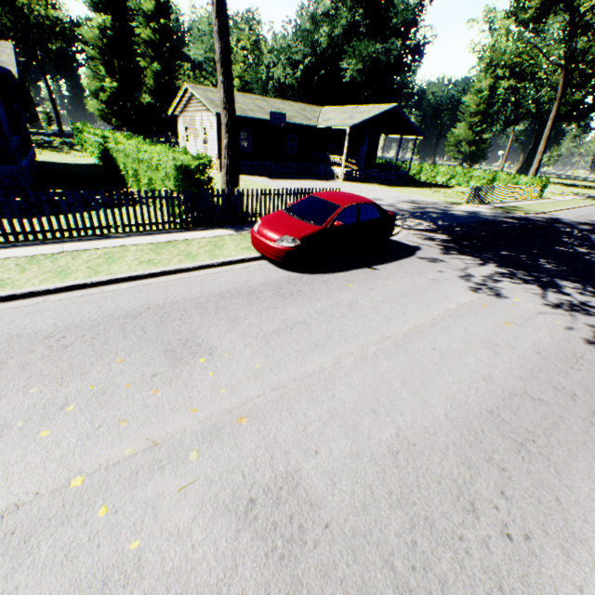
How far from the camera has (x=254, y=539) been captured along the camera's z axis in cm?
248

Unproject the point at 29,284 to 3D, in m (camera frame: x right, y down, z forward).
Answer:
(-5.22, -0.26, 5.79)

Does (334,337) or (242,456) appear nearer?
(242,456)

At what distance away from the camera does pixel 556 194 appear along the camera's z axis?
34.6 m

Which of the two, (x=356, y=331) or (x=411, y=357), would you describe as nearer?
(x=411, y=357)

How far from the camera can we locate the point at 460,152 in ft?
251

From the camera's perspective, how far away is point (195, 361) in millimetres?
4367

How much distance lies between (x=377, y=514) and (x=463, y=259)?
9.01 metres

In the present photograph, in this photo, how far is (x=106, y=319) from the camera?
5.14 metres

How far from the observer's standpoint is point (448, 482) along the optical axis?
305cm

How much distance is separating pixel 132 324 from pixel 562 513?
19.7 ft

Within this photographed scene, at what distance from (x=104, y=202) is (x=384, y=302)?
8.28 meters

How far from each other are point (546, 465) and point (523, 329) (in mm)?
3420

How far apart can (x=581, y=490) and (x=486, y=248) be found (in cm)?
979

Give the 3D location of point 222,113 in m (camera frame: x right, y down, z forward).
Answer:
(-2.84, -6.97, 11.29)

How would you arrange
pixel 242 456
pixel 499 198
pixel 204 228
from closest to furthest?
pixel 242 456 < pixel 204 228 < pixel 499 198

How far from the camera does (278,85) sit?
4494 cm

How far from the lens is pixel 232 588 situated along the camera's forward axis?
2203 millimetres

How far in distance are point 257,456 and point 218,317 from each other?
2859mm

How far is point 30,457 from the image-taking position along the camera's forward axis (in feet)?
9.62

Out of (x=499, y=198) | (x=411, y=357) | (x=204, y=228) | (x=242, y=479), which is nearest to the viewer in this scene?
(x=242, y=479)

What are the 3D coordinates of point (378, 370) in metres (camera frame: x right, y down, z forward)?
(1.23, 1.11, 4.52)

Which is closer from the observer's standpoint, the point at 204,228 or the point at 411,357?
the point at 411,357
